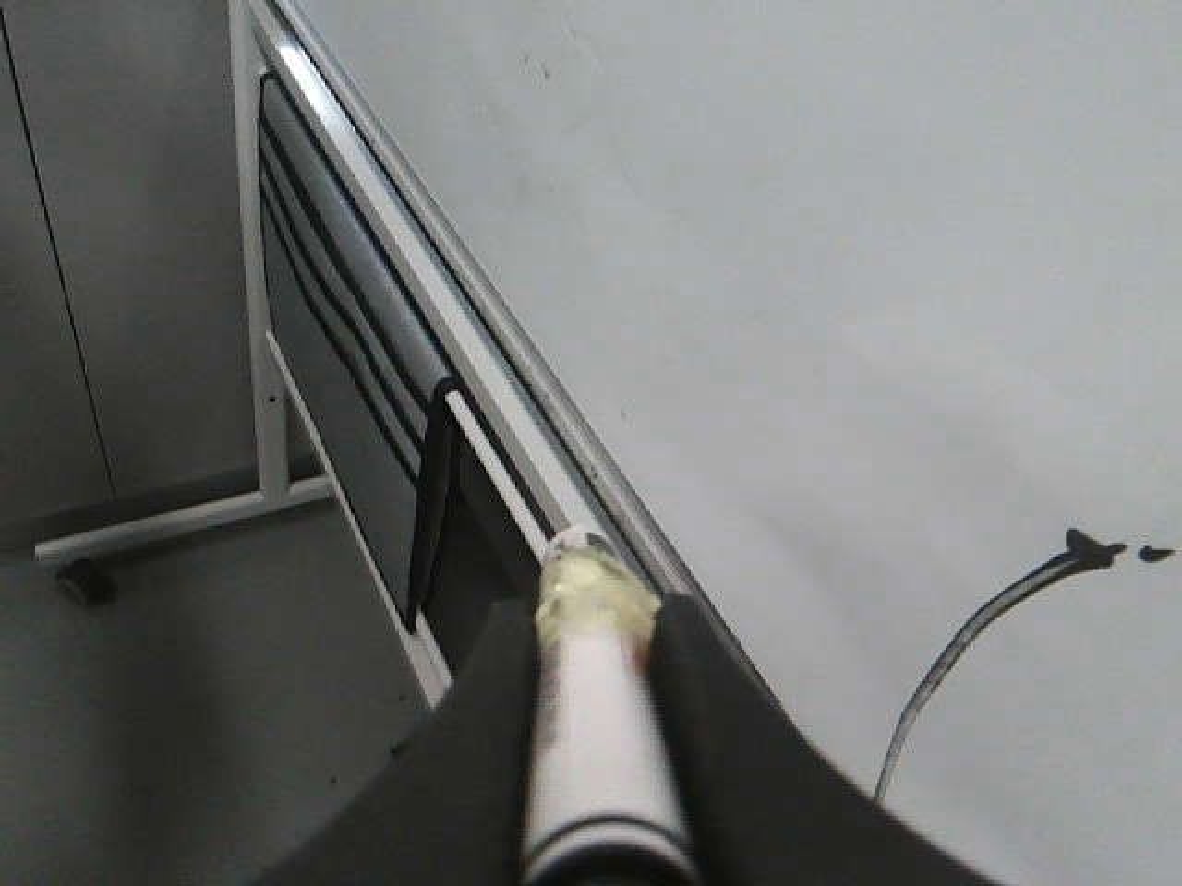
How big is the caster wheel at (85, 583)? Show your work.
True span ~ 6.1 cm
Endpoints: (74, 562), (96, 604)
Span in the image = sqrt((96 - 74)**2 + (604 - 562)**2) = 47 px
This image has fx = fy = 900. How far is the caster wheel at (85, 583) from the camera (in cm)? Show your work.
Depth = focal length * true span / span in the image = 900 * 6.1 / 47 = 116.8 cm
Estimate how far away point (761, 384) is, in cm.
29.2
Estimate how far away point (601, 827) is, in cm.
7.0
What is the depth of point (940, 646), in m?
0.254
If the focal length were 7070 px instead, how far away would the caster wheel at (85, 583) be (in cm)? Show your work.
Depth = focal length * true span / span in the image = 7070 * 6.1 / 47 = 917.6 cm
